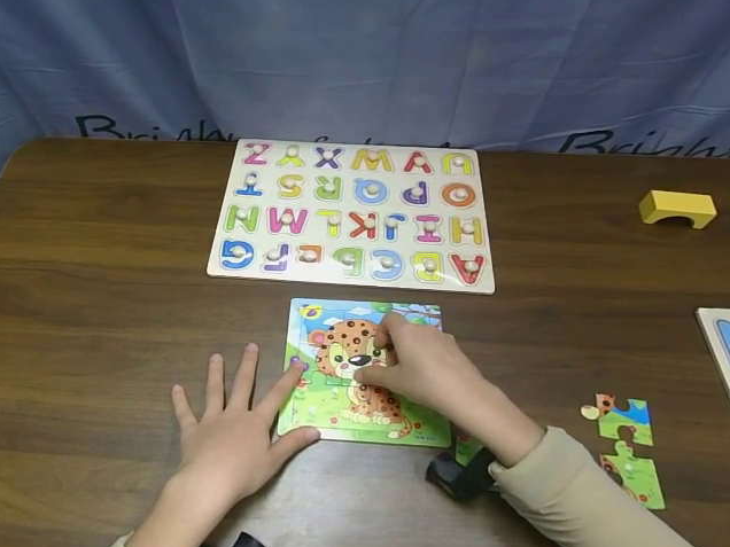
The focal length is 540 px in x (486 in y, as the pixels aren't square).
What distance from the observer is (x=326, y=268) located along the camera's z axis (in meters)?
0.569

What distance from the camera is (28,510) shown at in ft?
1.391

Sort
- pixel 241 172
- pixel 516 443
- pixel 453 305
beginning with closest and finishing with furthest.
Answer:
pixel 516 443, pixel 453 305, pixel 241 172

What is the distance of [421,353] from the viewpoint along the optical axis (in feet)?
1.447

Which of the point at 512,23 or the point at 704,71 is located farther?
the point at 704,71

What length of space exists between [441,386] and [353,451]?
0.369 feet

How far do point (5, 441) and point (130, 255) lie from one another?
226mm

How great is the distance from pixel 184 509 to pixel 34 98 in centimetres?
53.7

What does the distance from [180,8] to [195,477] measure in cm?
44.5

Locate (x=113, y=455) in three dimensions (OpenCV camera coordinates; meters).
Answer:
(-0.218, 0.175, 0.455)

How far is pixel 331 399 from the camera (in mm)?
498

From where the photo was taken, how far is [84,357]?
0.498 meters

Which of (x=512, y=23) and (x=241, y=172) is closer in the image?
(x=512, y=23)

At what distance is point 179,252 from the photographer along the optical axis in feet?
1.870

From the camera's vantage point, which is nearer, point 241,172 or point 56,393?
point 56,393

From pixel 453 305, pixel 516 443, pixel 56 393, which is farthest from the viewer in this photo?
pixel 453 305

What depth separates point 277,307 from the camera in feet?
1.779

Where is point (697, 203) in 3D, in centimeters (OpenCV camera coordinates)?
(35.7, -8.5, 63.1)

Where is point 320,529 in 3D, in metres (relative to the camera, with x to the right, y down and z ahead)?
(-0.037, 0.223, 0.439)

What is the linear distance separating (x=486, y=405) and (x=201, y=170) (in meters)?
0.438

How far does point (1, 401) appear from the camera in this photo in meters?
0.469

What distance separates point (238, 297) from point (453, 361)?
230 millimetres

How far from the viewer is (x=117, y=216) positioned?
23.16 inches
